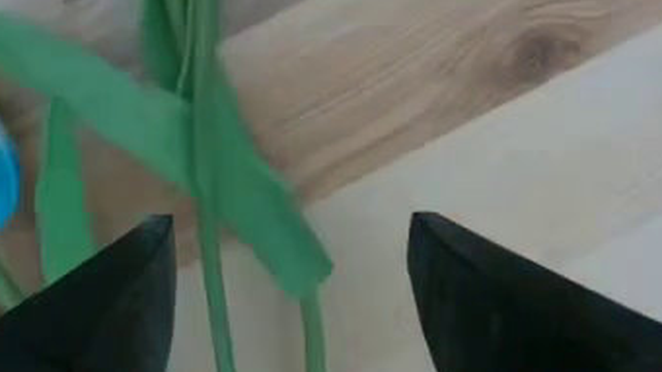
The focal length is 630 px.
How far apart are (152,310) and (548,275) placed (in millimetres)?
52

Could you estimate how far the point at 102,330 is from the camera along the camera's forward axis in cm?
6.5

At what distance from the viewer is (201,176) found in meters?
0.141

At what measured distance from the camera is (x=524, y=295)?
7.9cm

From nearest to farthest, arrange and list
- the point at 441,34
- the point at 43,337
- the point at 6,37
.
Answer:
the point at 43,337
the point at 6,37
the point at 441,34

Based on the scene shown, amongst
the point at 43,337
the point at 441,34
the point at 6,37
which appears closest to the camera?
the point at 43,337

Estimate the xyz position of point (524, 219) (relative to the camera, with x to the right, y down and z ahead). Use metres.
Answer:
(0.047, 0.008, 0.166)

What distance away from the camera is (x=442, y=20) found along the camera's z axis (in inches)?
5.96

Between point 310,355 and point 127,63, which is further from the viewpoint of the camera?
point 310,355

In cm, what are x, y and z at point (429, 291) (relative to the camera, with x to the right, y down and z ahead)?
(1.4, 1.6, 10.0)

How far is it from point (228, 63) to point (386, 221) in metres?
0.054

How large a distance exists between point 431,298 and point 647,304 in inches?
3.99

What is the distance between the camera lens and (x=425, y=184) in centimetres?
15.9

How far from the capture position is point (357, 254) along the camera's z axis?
15.9 cm

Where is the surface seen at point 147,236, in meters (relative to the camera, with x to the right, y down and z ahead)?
(-0.027, 0.008, 0.091)

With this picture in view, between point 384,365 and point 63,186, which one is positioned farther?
point 384,365

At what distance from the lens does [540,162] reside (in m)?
0.163

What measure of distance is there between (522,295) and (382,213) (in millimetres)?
80

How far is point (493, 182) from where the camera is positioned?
0.162m

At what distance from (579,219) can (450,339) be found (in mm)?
88

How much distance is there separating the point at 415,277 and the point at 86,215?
7.8 centimetres

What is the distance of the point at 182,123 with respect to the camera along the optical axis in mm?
138

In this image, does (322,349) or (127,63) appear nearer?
(127,63)
